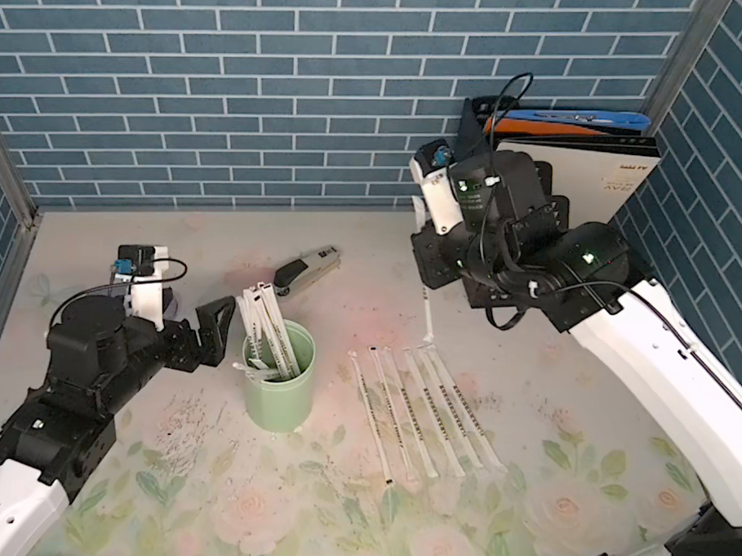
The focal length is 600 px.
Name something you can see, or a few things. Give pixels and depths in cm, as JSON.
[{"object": "blue folder", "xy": [601, 120], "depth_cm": 96.9}, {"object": "green cylindrical cup", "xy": [283, 404], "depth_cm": 87.4}]
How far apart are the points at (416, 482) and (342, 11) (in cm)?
73.1
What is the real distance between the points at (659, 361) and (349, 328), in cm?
64.0
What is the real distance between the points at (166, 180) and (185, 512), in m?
0.647
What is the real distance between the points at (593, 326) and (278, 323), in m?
0.479
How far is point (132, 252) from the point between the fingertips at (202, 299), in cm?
14.6
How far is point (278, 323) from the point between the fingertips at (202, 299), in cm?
16.3
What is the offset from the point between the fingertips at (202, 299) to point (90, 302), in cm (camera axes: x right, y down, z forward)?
-8.0, -0.7, -17.7
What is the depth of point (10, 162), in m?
1.165
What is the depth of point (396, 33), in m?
0.974
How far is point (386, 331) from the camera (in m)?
1.054
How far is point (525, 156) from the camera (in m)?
0.507
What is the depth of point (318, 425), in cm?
94.5
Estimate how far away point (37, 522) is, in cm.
49.1
